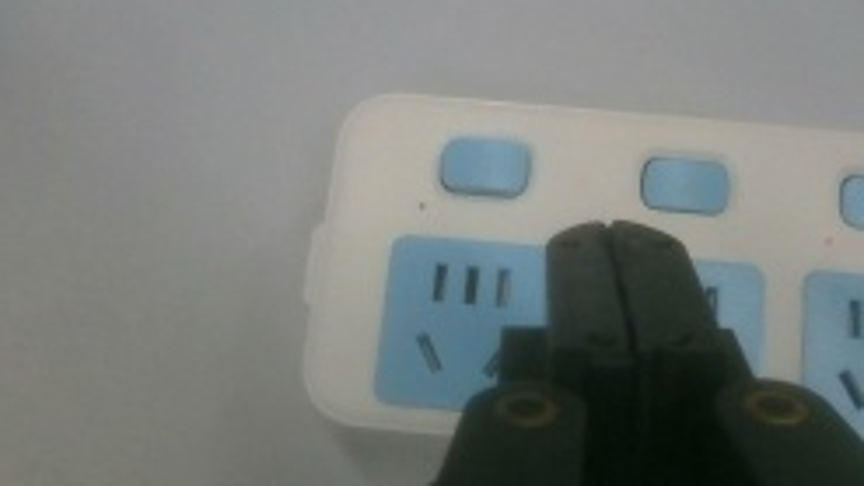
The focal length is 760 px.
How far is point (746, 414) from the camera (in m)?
0.072
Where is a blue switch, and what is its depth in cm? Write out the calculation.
Location: (484, 162)
Endpoints: (442, 167), (529, 167)
Size in pixels = 529 - 442 = 87 px
Physical size ≈ 1.8 cm
Depth = focal length × physical size / size in pixels = 760 × 1.8 / 87 = 15.7 cm
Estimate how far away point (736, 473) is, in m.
0.067
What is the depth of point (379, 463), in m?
0.175
